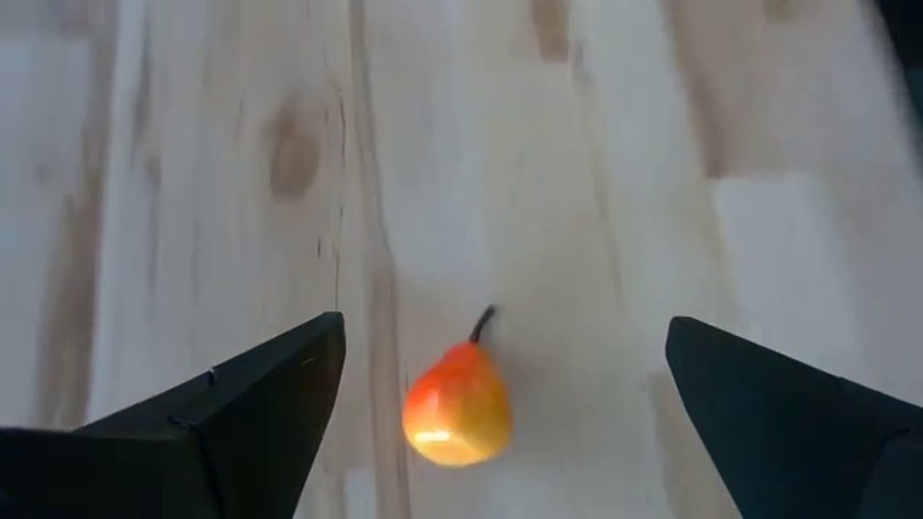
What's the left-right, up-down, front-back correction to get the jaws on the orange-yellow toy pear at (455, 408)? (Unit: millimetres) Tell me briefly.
You'd move 13 mm to the left, 26 mm down and 10 mm forward.

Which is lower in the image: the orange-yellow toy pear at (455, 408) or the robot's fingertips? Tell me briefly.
In the image, the orange-yellow toy pear at (455, 408) appears lower than the robot's fingertips.

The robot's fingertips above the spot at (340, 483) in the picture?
Yes.

